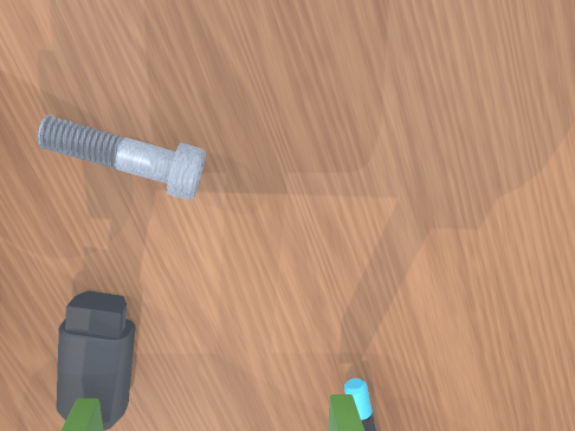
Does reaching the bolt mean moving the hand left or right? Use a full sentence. The side of the gripper that the bolt is on is the left.
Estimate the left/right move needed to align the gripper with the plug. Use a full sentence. The left/right gap between the gripper fingers and the plug measures 0.037 m left.
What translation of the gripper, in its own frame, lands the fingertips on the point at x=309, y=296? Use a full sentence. The TCP reaches the point at x=309, y=296 after a tool-frame translation of 0.031 m right, 0.034 m up and 0.018 m forward.
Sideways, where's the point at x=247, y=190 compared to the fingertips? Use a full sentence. Relative to the jaws, the side-to-side position of the point at x=247, y=190 is 0.011 m right.
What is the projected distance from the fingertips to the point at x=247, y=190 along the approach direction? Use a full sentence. Only counting the approach direction, the point at x=247, y=190 is forward of the fingertip plane by 0.019 m.
